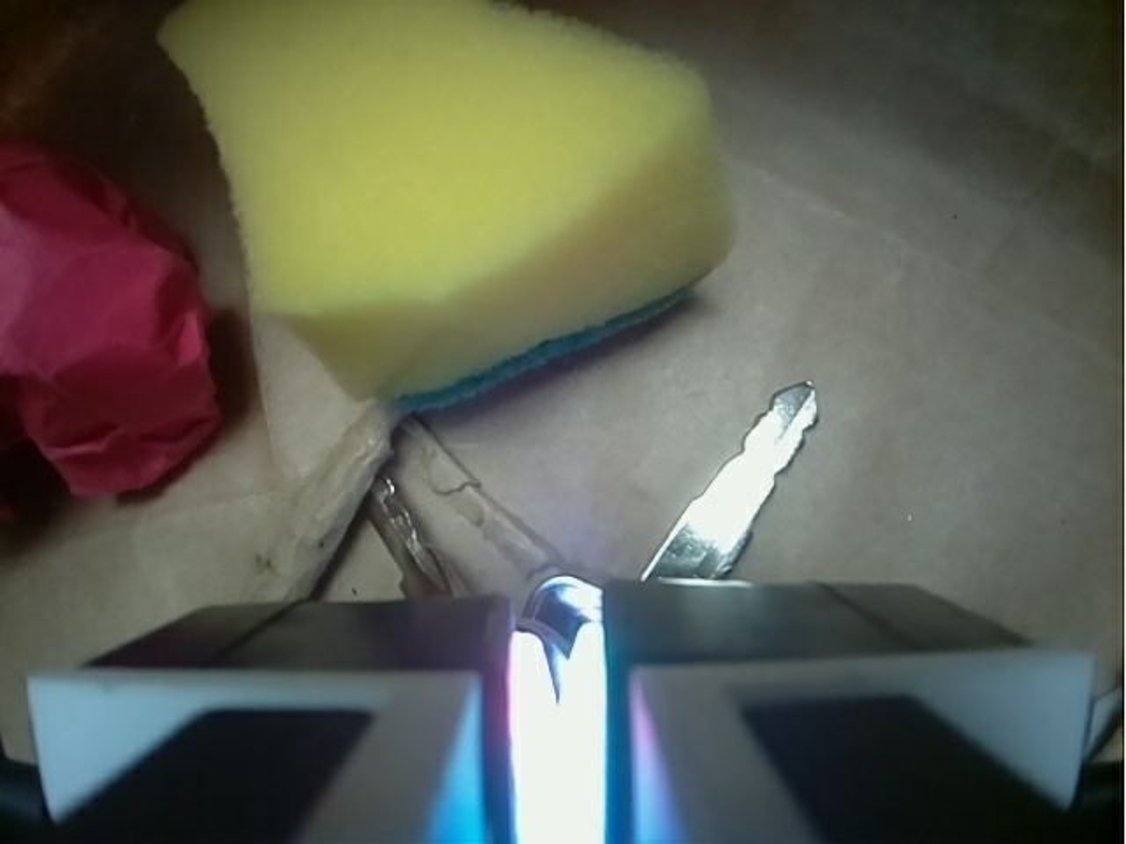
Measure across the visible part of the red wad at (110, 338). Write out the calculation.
Real size: about 4.2 cm
Opposite edges: (110, 181), (110, 494)
Size in pixels = 494 - 181 = 313 px
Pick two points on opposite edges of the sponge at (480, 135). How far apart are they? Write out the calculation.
Real size: about 4.3 cm
Opposite edges: (241, 223), (680, 63)
Size in pixels = sqrt((680 - 241)^2 + (223 - 63)^2) = 467 px
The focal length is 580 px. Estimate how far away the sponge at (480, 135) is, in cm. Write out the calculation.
Depth = focal length * real size / size in pixels = 580 * 4.3 / 467 = 5.3 cm
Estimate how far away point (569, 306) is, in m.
0.062
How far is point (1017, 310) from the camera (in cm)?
7.3
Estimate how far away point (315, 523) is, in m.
0.075
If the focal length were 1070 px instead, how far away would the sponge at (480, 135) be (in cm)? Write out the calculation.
Depth = focal length * real size / size in pixels = 1070 * 4.3 / 467 = 9.9 cm
